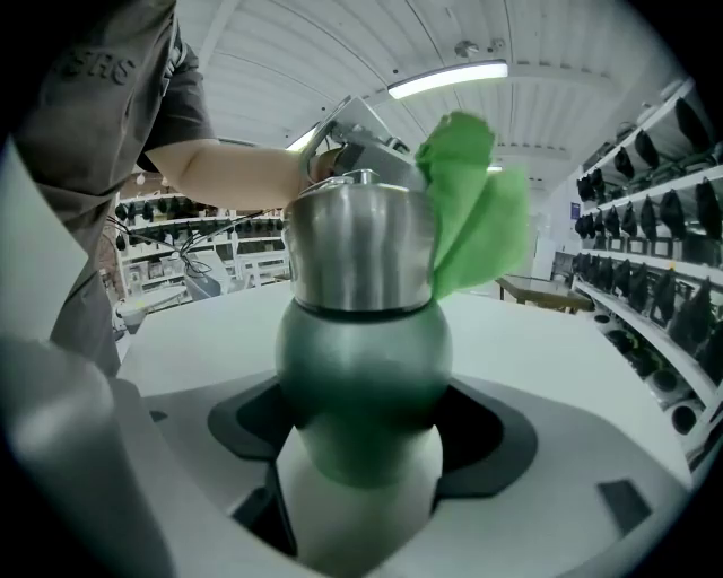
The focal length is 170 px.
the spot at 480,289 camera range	330.0 cm
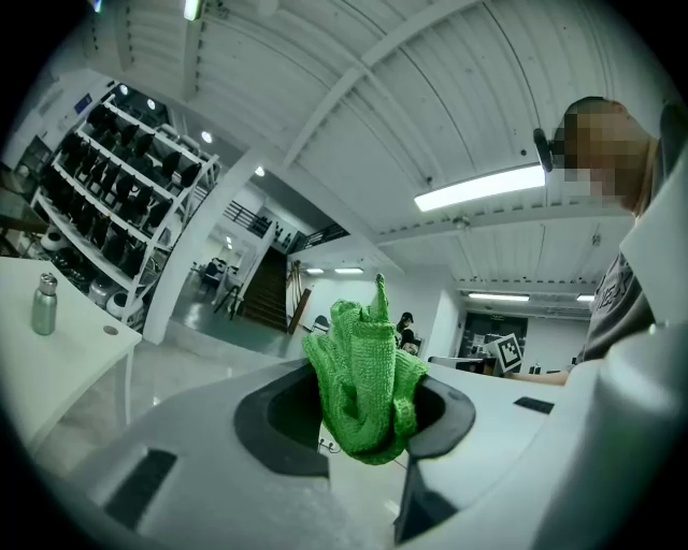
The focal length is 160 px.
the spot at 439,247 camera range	277.4 cm
